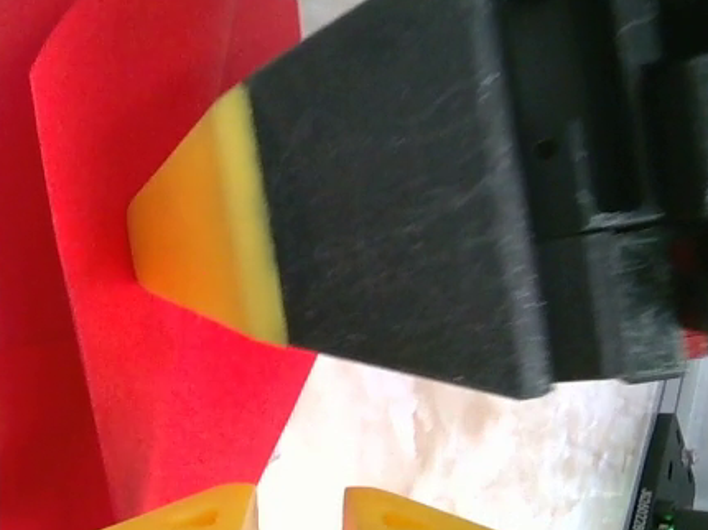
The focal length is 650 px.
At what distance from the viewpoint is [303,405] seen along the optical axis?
173 millimetres

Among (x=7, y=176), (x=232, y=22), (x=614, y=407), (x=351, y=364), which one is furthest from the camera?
(x=614, y=407)

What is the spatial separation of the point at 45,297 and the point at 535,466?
0.232 metres

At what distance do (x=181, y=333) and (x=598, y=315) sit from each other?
0.092 metres

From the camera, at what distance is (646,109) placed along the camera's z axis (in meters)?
0.076

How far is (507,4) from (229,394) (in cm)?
10.6

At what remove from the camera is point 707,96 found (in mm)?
70

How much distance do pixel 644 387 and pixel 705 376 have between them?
0.608 ft

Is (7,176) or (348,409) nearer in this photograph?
(7,176)

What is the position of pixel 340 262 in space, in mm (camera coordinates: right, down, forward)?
(-2, 0, 80)

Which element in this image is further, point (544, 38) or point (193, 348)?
point (193, 348)

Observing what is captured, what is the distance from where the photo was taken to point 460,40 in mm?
75

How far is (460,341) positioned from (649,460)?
40.0cm

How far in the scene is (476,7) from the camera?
2.95 inches

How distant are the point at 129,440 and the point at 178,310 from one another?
1.18 inches

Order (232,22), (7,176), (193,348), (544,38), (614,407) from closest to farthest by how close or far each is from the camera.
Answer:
1. (544,38)
2. (7,176)
3. (193,348)
4. (232,22)
5. (614,407)

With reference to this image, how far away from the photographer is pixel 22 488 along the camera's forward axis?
0.361 feet

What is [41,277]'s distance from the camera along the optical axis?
0.390ft

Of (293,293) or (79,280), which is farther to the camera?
(79,280)

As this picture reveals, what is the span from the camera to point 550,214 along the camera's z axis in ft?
0.268

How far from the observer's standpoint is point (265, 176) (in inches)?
3.19

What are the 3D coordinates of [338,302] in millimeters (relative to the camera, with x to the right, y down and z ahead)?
(-2, 5, 80)

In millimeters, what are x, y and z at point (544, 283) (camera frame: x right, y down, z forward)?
(24, 2, 84)
